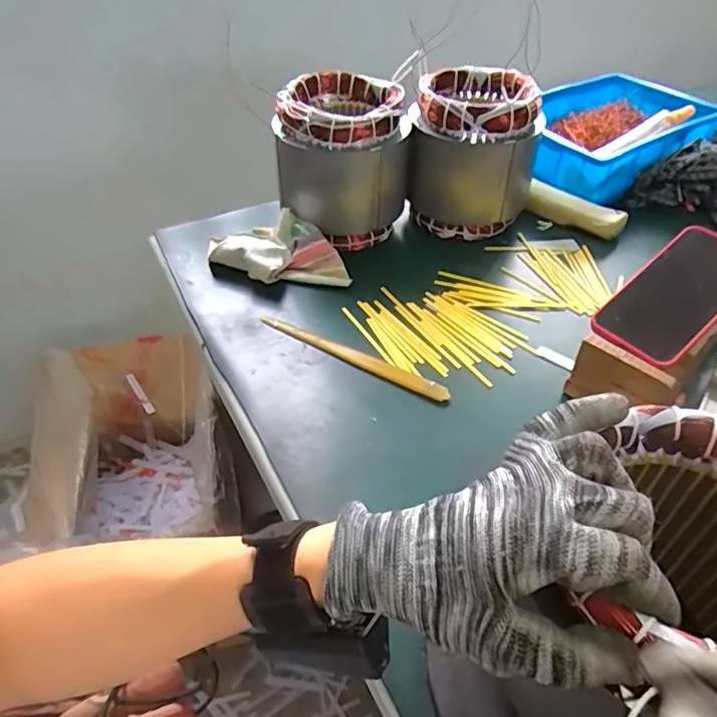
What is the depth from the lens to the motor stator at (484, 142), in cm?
69.5
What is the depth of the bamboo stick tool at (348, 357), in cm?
55.7
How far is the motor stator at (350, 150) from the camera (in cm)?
67.2
